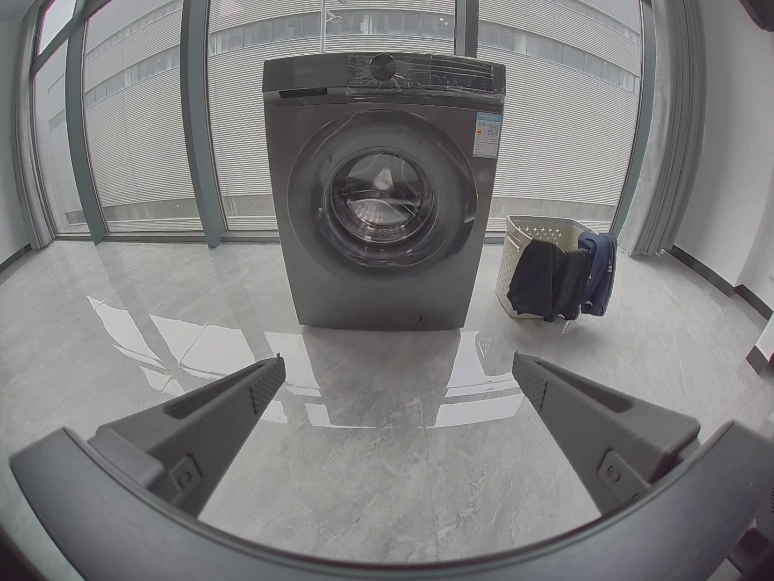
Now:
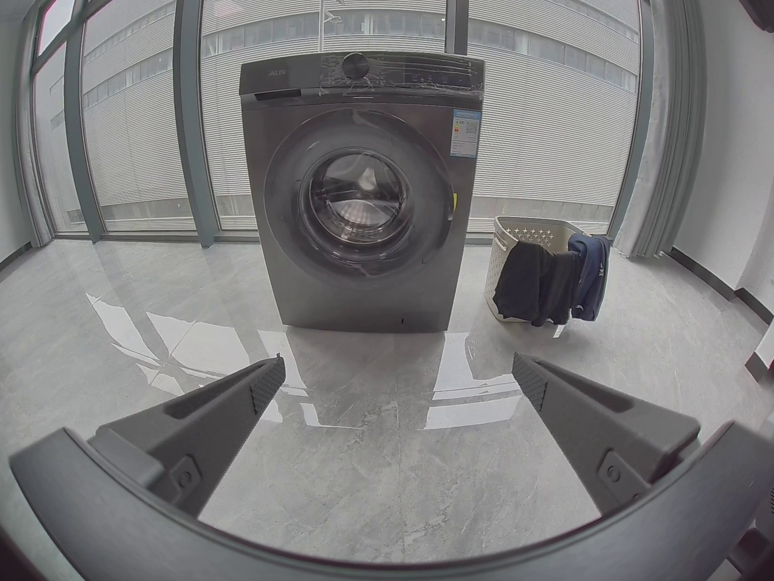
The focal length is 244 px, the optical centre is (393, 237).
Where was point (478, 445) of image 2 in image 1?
[501, 437]
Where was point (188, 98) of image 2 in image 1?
[194, 97]
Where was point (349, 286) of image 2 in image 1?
[369, 285]
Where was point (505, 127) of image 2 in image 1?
[508, 127]
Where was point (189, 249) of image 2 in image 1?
[195, 250]
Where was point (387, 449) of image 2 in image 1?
[414, 445]
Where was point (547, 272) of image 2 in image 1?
[559, 269]
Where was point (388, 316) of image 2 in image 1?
[406, 314]
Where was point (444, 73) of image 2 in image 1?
[468, 76]
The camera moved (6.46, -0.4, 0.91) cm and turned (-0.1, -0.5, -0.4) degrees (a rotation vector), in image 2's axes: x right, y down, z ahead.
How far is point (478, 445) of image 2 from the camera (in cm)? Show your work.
Same point in image 1: (501, 437)
Lens distortion: too large to triangulate
Depth ~ 46.9 cm
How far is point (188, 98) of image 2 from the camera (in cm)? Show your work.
Same point in image 1: (194, 97)
Lens distortion: too large to triangulate
Depth ~ 99.0 cm
